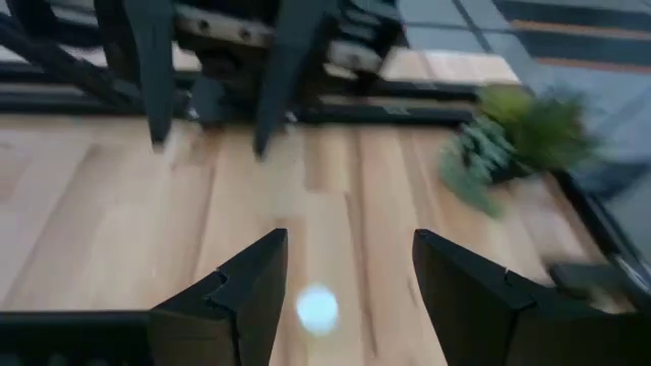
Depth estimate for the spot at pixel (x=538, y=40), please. I'd say 240.8 cm.
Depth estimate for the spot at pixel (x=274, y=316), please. I'd say 8.7 cm.
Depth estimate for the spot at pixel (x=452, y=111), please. I'd say 41.5 cm.
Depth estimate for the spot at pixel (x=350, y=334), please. I'd say 25.8 cm.
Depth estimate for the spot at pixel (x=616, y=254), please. I'd say 31.1 cm.
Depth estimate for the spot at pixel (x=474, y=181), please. I'd say 34.5 cm.
